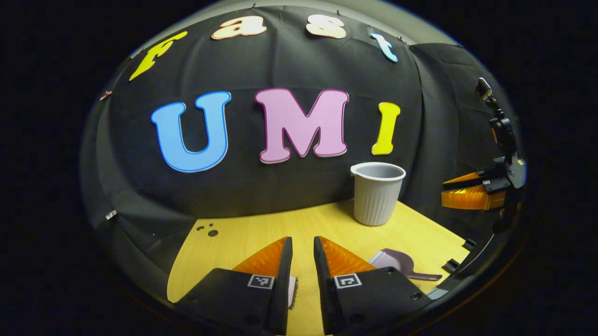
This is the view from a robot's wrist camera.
camera depth of the point at [341, 143] (centimeters): 57
the point at [302, 152]–the point at [303, 103] distance (centimeters): 20
the point at [302, 152] z distance from camera (centimeters): 55
the point at [425, 185] or the point at [385, 221] farther away: point at [425, 185]
the point at [218, 193] depth (from camera) (centimeters): 55
depth to the point at [317, 120] (centimeters): 50
the point at [303, 103] depth (from camera) (centimeters): 46
real distance the point at [341, 143] to the point at [317, 120] (centimeters): 15
